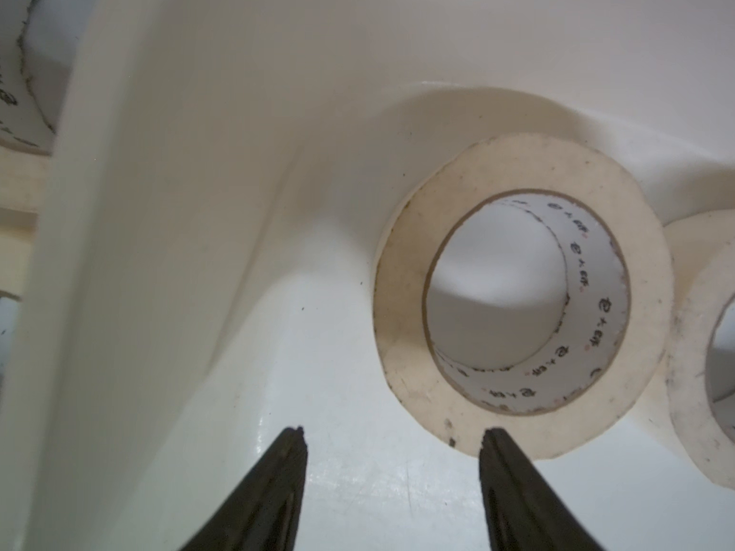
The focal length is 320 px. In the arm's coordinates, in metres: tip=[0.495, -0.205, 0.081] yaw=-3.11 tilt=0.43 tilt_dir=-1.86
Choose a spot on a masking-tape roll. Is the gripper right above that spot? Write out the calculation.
Masking-tape roll: pixel (560, 394)
Where the gripper would land: (378, 367)
Gap right in the image ≈ 0.070 m
Gap up in the image ≈ -0.002 m
Image right, in the arm's axes = (cos(yaw), sin(yaw)) = (cos(-3.11), sin(-3.11)) = (-1.000, -0.032)
Image up, in the arm's axes = (-sin(yaw), cos(yaw)) = (0.032, -1.000)
Move = gap right * image right + gap up * image up = 0.070 * (-1.000, -0.032) + (-0.002) * (0.032, -1.000) = (-0.070, 0.000) m
Target = tip + move = (0.495, -0.205) + (-0.070, 0.000) = (0.425, -0.205) m
Distance to move = sqrt((-0.070)^2 + 0.000^2) = 0.070 m
Lined up (within 0.02 m)? 0.070 >= 0.02, so no
